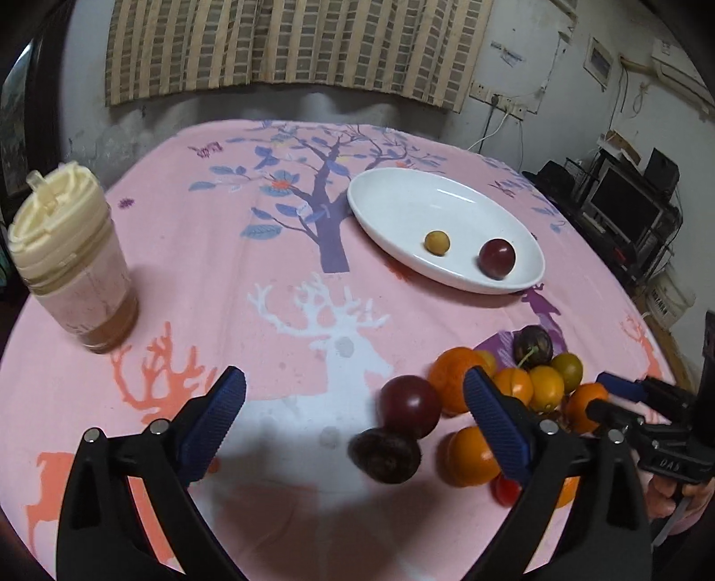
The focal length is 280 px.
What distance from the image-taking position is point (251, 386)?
0.157 metres

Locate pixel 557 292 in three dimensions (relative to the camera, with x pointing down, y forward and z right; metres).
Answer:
(-0.003, 0.291, 0.269)

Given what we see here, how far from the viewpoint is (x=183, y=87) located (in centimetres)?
59.6

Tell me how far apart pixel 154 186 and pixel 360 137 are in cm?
41.9

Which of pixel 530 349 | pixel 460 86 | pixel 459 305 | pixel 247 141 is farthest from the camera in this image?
pixel 460 86

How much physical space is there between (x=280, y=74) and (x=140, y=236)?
759 millimetres

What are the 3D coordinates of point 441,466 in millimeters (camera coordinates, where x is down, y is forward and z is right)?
(108, 141, 55)

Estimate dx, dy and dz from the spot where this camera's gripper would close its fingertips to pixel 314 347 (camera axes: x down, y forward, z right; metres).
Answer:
(0.002, 0.056, -0.027)

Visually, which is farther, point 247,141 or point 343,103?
point 343,103

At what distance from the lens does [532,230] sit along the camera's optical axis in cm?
40.1

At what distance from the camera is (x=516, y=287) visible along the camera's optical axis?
220 millimetres

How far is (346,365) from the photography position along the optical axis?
18.2 cm

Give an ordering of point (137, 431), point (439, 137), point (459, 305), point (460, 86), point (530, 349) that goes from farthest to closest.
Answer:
point (439, 137)
point (460, 86)
point (459, 305)
point (530, 349)
point (137, 431)

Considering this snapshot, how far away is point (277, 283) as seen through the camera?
0.720 feet

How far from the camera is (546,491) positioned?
0.127ft

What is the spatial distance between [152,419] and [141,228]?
21.2 cm

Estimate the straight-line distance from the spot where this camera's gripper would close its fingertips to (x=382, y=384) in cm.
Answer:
5.7

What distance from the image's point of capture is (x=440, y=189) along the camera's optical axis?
0.387 m

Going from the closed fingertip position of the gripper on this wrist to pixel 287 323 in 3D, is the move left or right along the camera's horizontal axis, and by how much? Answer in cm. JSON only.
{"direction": "left", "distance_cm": 4.8}

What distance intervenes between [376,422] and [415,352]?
0.207 feet

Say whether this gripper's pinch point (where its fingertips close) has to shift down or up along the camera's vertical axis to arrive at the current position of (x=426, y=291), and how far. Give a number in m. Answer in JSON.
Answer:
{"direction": "up", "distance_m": 0.037}

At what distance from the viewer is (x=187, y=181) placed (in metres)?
0.304

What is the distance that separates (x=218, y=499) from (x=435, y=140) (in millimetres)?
1300

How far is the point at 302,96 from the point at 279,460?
1.100 m

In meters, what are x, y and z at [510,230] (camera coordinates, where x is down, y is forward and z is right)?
(-0.092, 0.345, 0.227)

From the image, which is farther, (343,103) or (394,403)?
(343,103)
